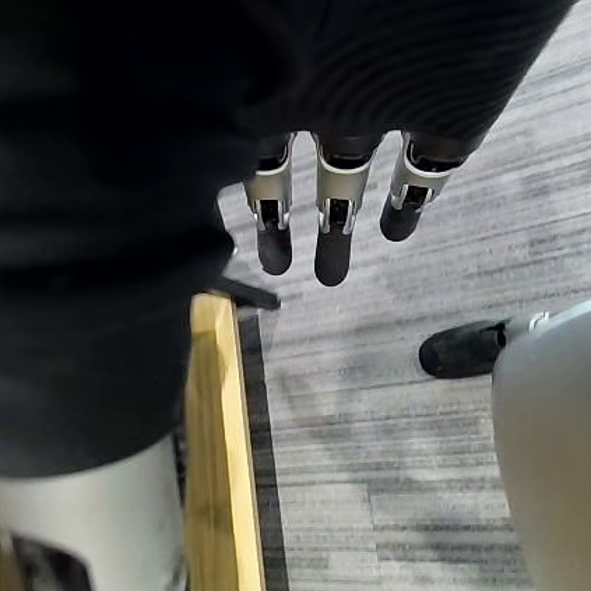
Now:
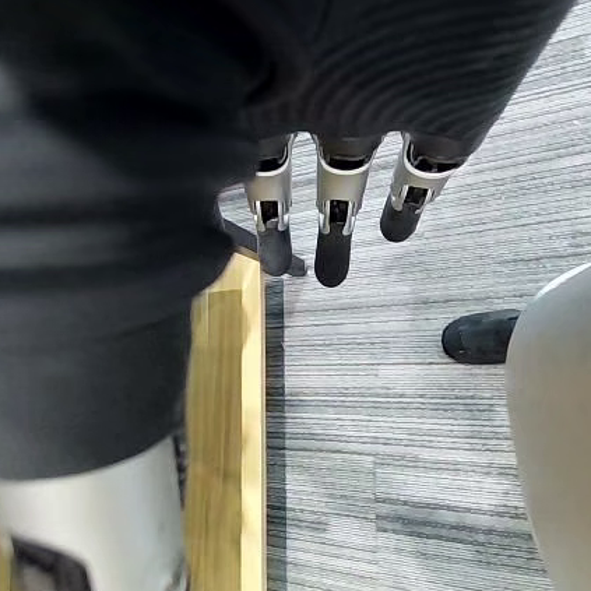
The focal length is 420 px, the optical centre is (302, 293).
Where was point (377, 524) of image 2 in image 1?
[379, 553]
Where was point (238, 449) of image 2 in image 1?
[226, 494]
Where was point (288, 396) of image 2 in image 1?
[274, 430]
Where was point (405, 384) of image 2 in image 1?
[390, 406]
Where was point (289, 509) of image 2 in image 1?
[288, 548]
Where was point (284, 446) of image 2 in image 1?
[275, 483]
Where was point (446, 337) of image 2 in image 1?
[423, 355]
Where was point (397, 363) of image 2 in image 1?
[379, 386]
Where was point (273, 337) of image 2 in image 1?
[252, 373]
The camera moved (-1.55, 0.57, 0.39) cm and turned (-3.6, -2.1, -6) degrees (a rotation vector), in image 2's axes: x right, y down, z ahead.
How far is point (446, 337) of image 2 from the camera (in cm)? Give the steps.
In image 1: (423, 355)
Lens distortion: small
Corrected for the turn = (423, 355) rotated by (3.6, 2.1, 6) degrees = (433, 342)
Shift in x = 433 - 446 = -13 px
Pixels from centre = 433 - 302 = 131 px
Depth = (focal length · move right - pixels from centre · move ahead) / shift = (420 · (-1.55) - 131 · 0.39) / (-13) = (-651 - 51.09) / (-13) = -702.09 / (-13) = 54.0 cm
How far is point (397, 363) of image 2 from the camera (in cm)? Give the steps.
In image 1: (379, 386)
Lens distortion: small
Corrected for the turn = (379, 386) rotated by (3.6, 2.1, 6) degrees = (385, 368)
Shift in x = 385 - 397 = -12 px
Pixels from centre = 385 - 302 = 83 px
Depth = (focal length · move right - pixels from centre · move ahead) / shift = (420 · (-1.55) - 83 · 0.39) / (-12) = (-651 - 32.37) / (-12) = -683.37 / (-12) = 56.9 cm
